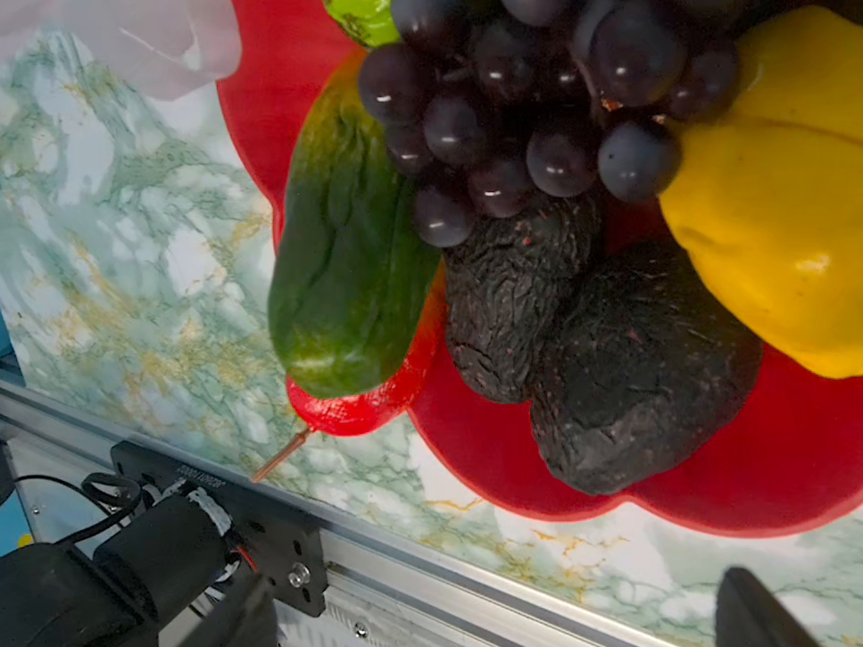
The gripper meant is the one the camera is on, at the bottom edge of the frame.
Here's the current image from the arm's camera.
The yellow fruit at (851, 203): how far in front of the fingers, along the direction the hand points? 41 mm
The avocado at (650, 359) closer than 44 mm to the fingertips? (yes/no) no
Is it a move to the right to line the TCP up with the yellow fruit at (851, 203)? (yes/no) yes
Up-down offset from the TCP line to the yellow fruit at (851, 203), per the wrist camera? 48 mm up
